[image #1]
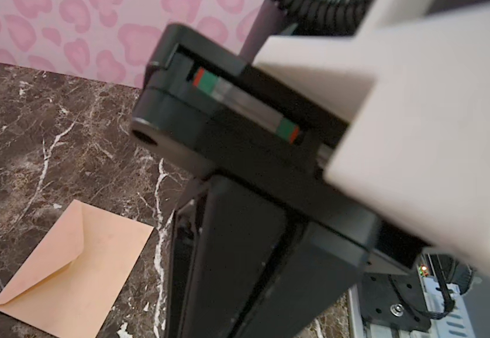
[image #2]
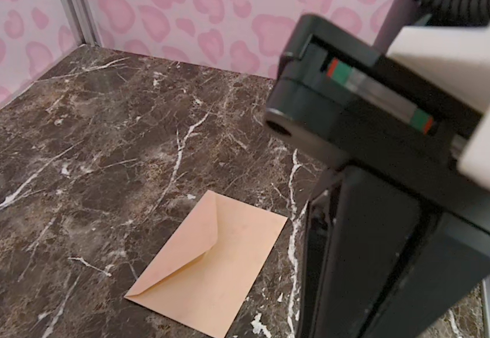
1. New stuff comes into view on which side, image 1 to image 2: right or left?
left
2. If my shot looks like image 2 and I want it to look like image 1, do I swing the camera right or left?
right
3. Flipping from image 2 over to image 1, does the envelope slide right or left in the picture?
left
